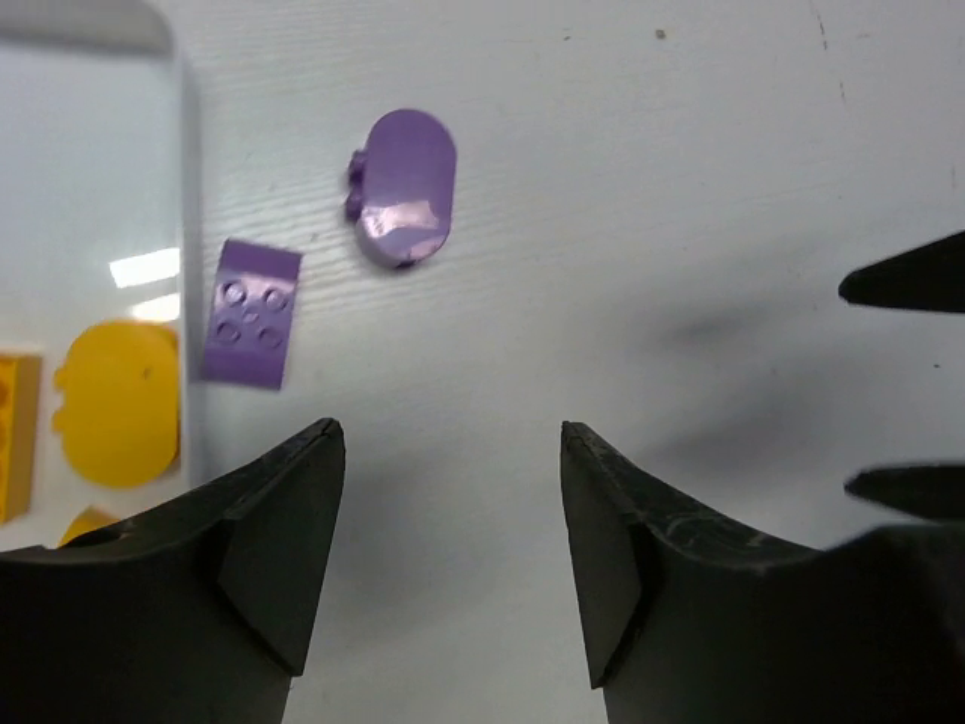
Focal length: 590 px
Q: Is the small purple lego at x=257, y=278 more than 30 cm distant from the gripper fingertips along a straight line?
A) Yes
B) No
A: B
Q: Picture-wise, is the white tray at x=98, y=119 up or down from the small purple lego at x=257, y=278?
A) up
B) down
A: A
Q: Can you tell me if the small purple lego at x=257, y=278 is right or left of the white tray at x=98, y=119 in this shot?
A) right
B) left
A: A
